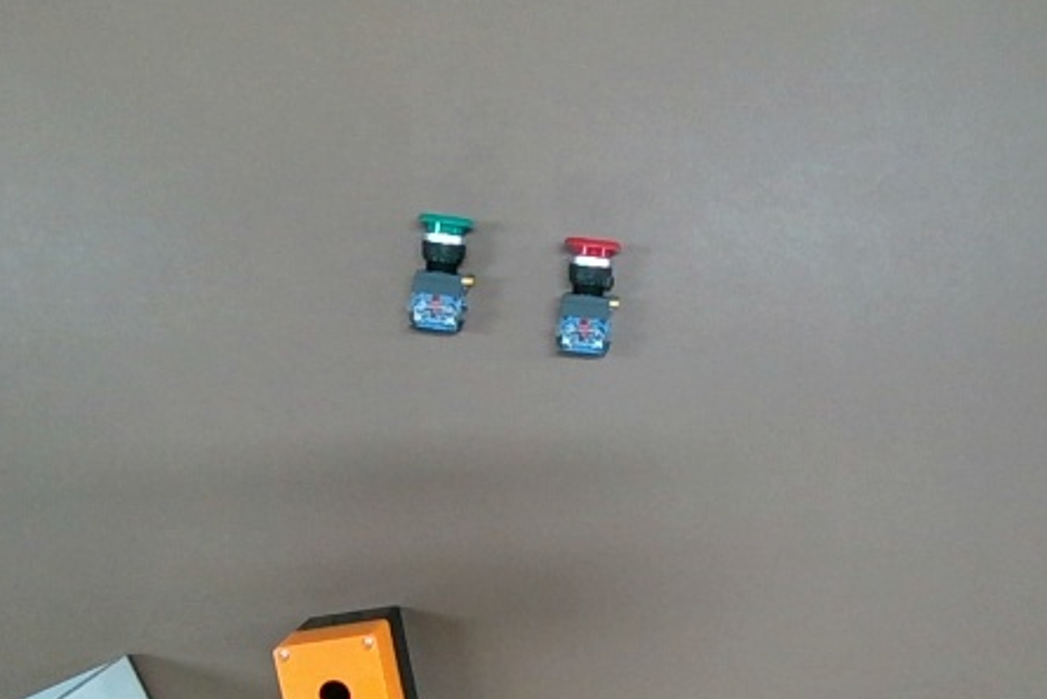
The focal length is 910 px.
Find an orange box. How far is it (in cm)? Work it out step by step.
Position in the image: (347, 686)
Opposite edges: (281, 692), (409, 671)
Apparent size = √((409 − 281)² + (692 − 671)²) = 130 px
Actual size ≈ 8.6 cm
Depth = focal length × actual size / apparent size = 910 × 8.6 / 130 = 60.2 cm
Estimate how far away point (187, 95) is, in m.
0.628
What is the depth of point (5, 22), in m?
0.624
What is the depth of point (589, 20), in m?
0.615
